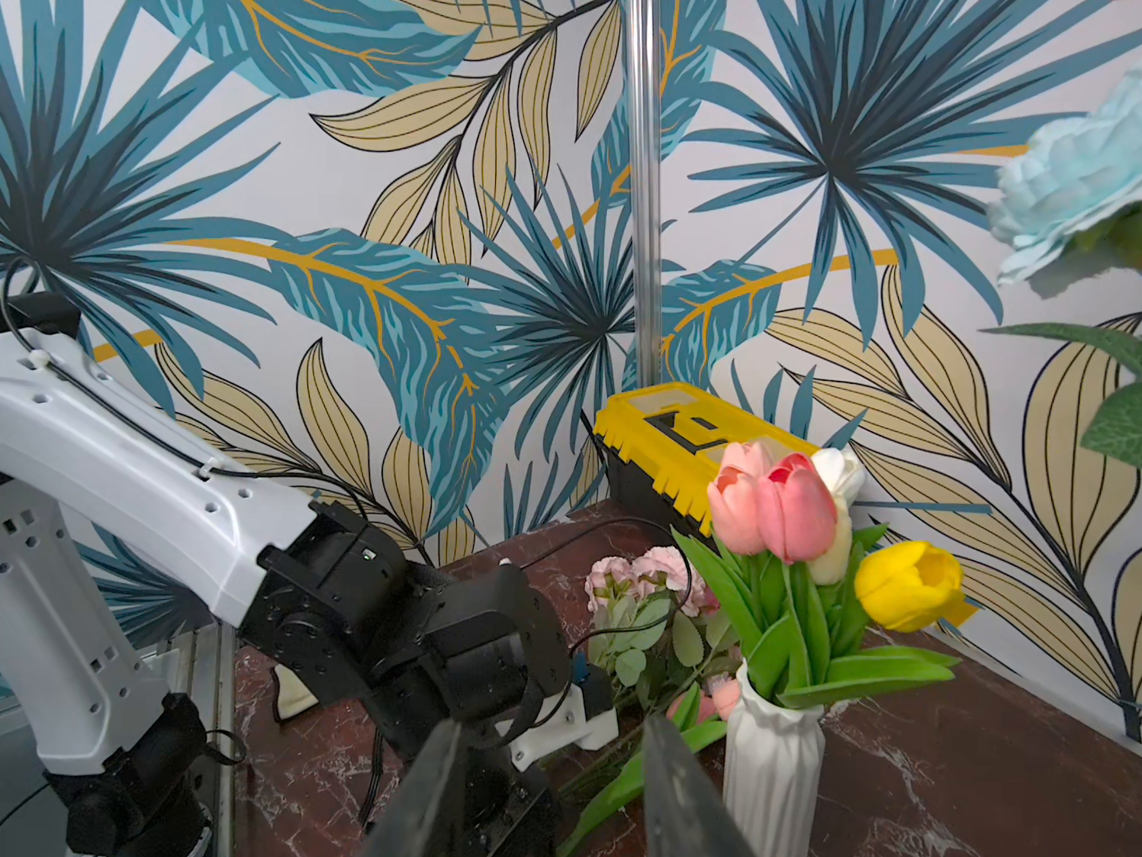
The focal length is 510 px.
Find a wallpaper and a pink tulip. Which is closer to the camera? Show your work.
Wallpaper: pixel (834, 256), depth ≈ 61.4 cm
Pink tulip: pixel (794, 507), depth ≈ 23.7 cm
Comparison: 23.7 < 61.4
Closer: pink tulip
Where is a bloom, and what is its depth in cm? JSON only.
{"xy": [1099, 163], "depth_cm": 16.8}
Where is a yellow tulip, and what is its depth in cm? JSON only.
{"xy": [906, 583], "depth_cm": 23.3}
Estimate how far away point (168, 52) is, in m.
0.519
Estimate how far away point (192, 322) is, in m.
0.598
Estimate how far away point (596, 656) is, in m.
0.601
